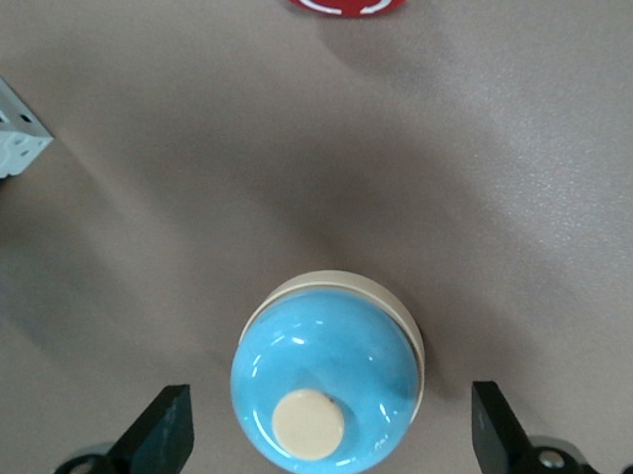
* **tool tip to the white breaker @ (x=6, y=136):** 134 millimetres
